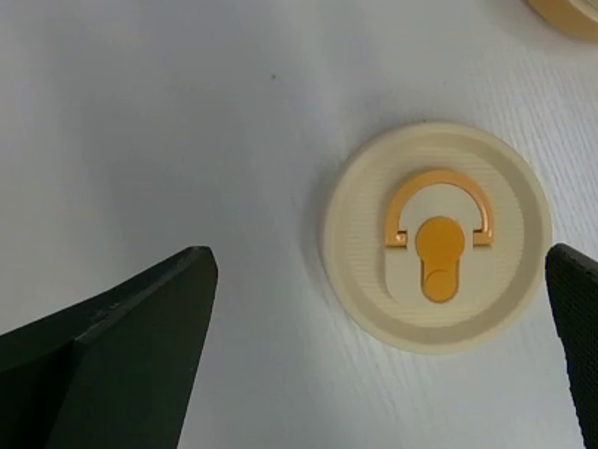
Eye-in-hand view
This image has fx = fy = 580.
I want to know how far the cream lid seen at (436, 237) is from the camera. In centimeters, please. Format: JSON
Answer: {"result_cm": 27.5}
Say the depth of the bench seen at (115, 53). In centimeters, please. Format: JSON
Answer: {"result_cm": 28.0}
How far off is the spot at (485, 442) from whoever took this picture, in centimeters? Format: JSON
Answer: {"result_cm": 30.7}
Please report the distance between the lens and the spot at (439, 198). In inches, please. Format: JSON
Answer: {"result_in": 10.8}
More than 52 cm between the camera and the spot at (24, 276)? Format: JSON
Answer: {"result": false}
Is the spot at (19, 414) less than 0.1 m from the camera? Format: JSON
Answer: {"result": true}
